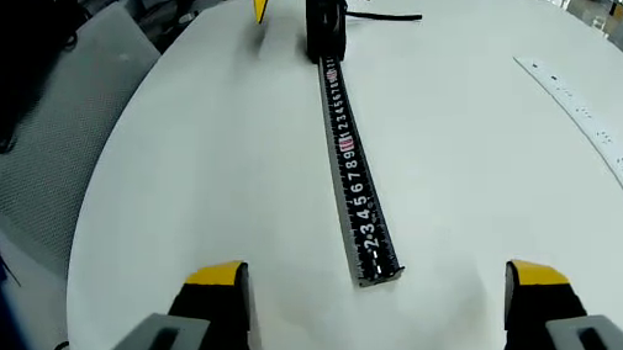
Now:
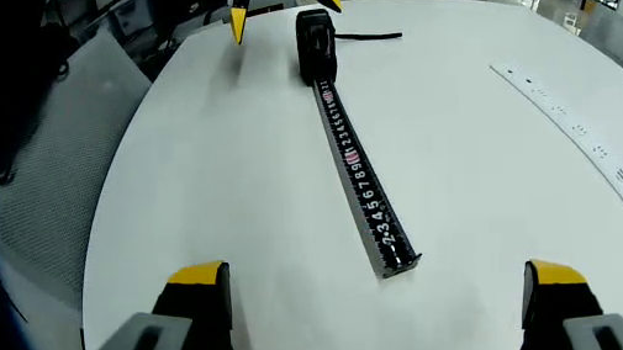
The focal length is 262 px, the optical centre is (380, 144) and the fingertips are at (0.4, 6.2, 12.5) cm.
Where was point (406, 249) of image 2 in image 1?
[389, 258]
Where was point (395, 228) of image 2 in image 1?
[380, 231]
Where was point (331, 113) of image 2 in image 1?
[332, 94]
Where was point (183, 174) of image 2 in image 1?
[179, 150]
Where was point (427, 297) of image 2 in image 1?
[417, 302]
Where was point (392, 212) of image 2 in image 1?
[380, 212]
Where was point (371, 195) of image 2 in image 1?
[360, 189]
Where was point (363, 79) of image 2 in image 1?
[375, 60]
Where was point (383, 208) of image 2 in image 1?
[370, 206]
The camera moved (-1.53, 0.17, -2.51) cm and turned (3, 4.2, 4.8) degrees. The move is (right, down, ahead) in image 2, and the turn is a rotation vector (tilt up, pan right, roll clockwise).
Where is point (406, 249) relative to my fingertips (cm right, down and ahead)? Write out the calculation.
Same point in image 1: (389, 258)
Lens distortion: small
Corrected for the turn = (389, 258) rotated by (-3, -4.2, -4.8) degrees = (380, 274)
Shift in x = 380 - 406 = -26 px
Pixels from centre = 380 - 380 = 0 px
Depth = (focal length * move right - pixels from centre * move ahead) / shift = (262 * (-1.53) - 0 * (-2.51)) / (-26) = (-400.86 - 0) / (-26) = -400.86 / (-26) = 15.4 cm
Right of the camera: about 1.6 cm
Down from the camera: about 6.6 cm
From the fingertips = (right, down, depth) - fingertips = (1.6, 6.6, 15.4) - (0.4, 6.2, 12.5) = (1.2, 0.4, 2.9) cm
Would closing now pinch that exact spot? no
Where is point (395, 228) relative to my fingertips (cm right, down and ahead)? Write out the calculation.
Same point in image 1: (380, 231)
Lens distortion: small
Corrected for the turn = (380, 231) rotated by (-3, -4.2, -4.8) degrees = (369, 247)
Shift in x = 369 - 395 = -26 px
Pixels from centre = 369 - 380 = -11 px
Depth = (focal length * move right - pixels from centre * move ahead) / shift = (262 * (-1.53) - (-11) * (-2.51)) / (-26) = (-400.86 - 27.61) / (-26) = -428.47 / (-26) = 16.5 cm
Right of the camera: about 1.0 cm
Down from the camera: about 5.5 cm
From the fingertips = (right, down, depth) - fingertips = (1.0, 5.5, 16.5) - (0.4, 6.2, 12.5) = (0.6, -0.7, 4.0) cm
Would closing now pinch that exact spot? no
